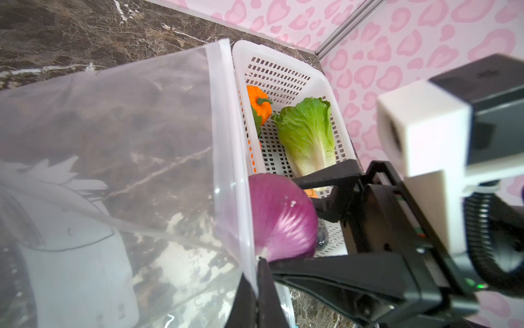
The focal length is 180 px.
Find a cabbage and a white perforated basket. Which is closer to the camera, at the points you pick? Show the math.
Cabbage: at (303, 122), depth ≈ 34.5 cm
White perforated basket: at (290, 81), depth ≈ 40.0 cm
Compare the depths: 34.5 < 40.0
Closer: cabbage
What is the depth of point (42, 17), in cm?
24.7
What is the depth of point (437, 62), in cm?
51.8
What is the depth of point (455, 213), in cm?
8.8
